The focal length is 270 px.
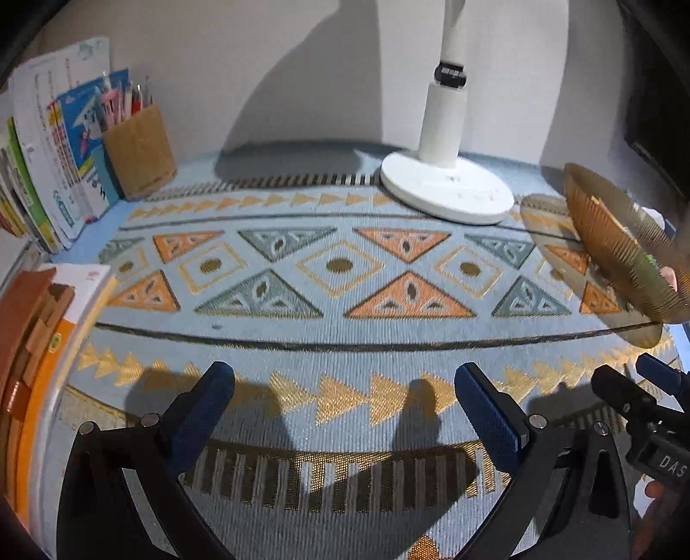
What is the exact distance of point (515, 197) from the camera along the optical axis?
27.5 centimetres

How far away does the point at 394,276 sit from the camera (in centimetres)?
18.0

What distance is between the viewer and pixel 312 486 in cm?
9.4

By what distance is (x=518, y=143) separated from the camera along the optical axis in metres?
0.298

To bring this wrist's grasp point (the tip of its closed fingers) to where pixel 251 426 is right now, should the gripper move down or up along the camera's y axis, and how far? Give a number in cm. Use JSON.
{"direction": "down", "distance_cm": 3.4}

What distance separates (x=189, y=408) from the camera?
70mm

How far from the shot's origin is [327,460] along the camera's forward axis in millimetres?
103

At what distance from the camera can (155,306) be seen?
159 mm

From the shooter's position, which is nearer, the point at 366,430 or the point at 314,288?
the point at 366,430

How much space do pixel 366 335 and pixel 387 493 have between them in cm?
8.7

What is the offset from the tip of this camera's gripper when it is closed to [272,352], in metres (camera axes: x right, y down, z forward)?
(-0.038, 0.002, 0.010)

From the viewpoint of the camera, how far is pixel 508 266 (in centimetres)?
18.9

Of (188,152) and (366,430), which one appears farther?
(188,152)

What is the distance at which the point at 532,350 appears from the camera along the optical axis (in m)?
0.137

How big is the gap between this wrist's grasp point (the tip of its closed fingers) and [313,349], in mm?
19

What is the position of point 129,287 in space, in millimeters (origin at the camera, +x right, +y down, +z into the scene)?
(-179, 1, 170)

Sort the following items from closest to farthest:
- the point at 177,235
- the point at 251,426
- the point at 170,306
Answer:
the point at 251,426 → the point at 170,306 → the point at 177,235

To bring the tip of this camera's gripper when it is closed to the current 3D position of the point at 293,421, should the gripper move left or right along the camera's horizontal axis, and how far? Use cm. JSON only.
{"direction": "left", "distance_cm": 2.3}

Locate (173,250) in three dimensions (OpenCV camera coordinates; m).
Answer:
(-0.150, -0.033, 0.200)

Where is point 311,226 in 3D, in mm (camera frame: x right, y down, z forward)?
(-25, -51, 217)

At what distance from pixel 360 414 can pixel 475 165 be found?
324mm

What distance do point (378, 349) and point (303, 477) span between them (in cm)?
7.9

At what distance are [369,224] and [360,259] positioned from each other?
0.045m

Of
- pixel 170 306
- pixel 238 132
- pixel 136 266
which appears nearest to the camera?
pixel 170 306

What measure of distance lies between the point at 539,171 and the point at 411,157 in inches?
9.77

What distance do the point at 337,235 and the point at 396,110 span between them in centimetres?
22.8

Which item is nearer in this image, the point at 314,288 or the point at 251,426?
the point at 251,426
